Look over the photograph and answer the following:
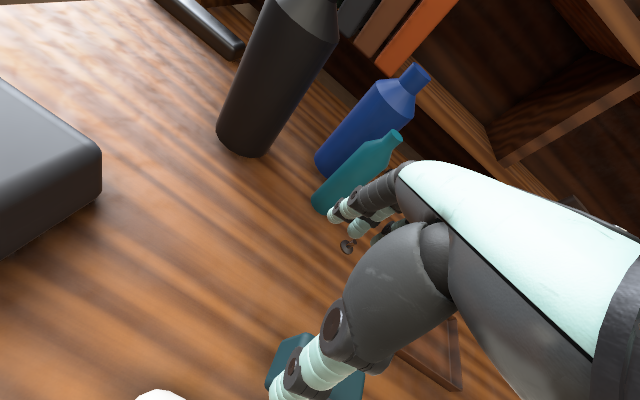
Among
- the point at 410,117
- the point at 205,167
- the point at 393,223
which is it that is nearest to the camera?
the point at 393,223

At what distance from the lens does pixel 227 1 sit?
0.71 metres

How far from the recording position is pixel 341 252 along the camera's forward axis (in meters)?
0.47

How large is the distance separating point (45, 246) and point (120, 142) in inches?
6.12

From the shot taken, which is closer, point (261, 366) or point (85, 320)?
point (85, 320)

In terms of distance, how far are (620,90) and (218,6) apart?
3.015ft

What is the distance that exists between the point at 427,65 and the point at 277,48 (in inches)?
24.33

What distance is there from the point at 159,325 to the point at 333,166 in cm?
37.2

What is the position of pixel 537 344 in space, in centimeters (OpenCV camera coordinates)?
(3.6, 2.4, 4.4)

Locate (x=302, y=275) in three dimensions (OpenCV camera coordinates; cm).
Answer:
(-2.7, 11.6, 39.9)

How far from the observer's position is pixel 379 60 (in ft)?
1.81

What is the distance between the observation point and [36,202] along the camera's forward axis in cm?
21.5

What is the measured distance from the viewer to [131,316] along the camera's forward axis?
0.26m

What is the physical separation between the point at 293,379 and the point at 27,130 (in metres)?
0.29

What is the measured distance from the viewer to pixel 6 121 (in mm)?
212

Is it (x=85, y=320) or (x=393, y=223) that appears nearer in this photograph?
(x=393, y=223)

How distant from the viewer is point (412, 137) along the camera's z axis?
2.973 ft

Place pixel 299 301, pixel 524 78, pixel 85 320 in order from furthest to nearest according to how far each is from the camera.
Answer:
pixel 524 78 > pixel 299 301 > pixel 85 320

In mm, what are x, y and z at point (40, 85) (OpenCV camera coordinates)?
(-355, -145, 330)

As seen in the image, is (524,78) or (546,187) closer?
(524,78)

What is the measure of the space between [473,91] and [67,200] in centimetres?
92.3

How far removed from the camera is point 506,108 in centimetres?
76.8

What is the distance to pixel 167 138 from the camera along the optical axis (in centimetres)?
39.3
